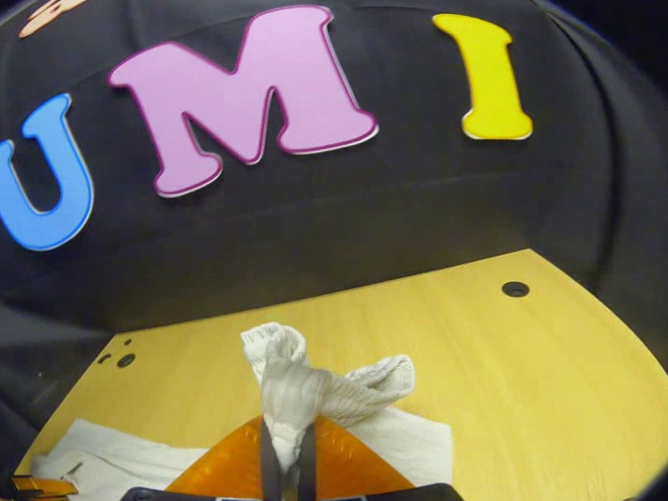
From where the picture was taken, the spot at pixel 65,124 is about 32.6 cm away.
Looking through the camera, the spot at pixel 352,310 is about 56.4 cm away.
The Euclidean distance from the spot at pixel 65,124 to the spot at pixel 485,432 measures 81.2 cm.
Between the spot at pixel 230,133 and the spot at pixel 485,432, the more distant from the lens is the spot at pixel 230,133.
